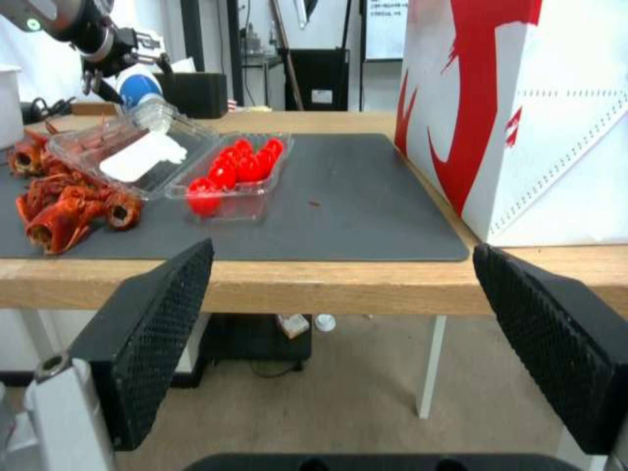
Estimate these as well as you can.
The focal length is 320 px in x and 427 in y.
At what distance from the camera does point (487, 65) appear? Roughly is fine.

approximately 26 centimetres

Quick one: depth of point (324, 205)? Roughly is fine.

approximately 34 centimetres

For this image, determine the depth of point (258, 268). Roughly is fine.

approximately 25 centimetres

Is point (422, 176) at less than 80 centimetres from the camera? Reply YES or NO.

YES

